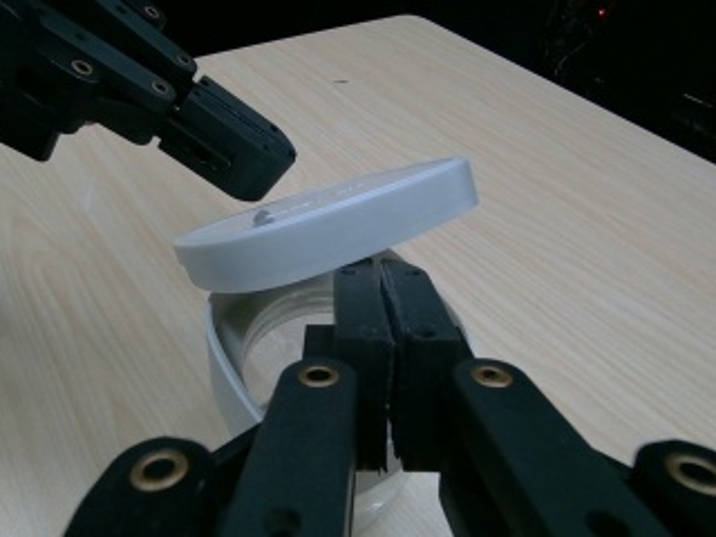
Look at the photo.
Input: Checking: how far is the lid at (330, 220) from my camera right now? No need to be exact. Write numbers in words.
Output: Nine centimetres
